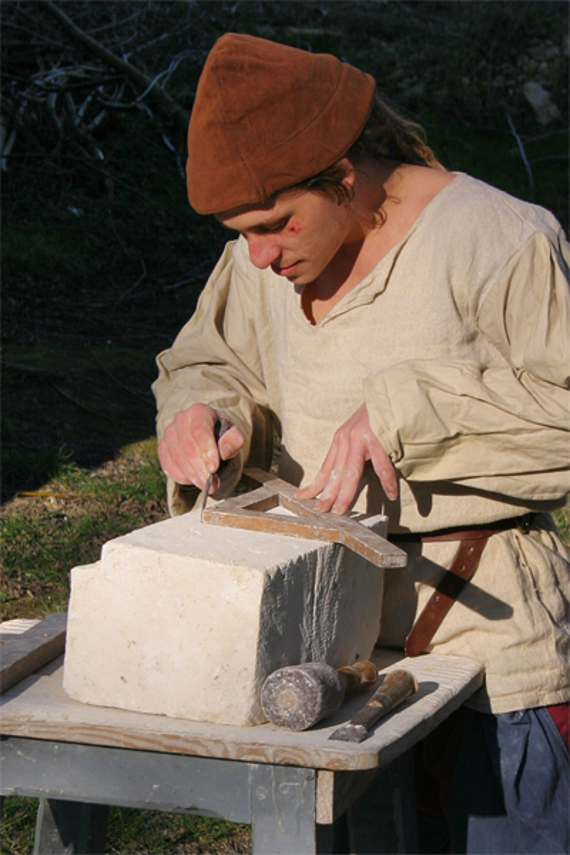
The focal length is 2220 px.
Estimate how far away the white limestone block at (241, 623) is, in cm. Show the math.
Edges: (69, 597), (378, 637)
Physical span ≈ 38.3 cm
Apparent span = sqrt((378 - 69)^2 + (637 - 597)^2) = 312 px
Distance = focal length * physical span / apparent span = 2220 * 38.3 / 312 = 272.5 cm
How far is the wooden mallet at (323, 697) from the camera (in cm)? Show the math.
Edges: (260, 700), (376, 680)
Physical span ≈ 14.2 cm
Apparent span = sqrt((376 - 260)^2 + (700 - 680)^2) = 118 px
Distance = focal length * physical span / apparent span = 2220 * 14.2 / 118 = 267.2 cm
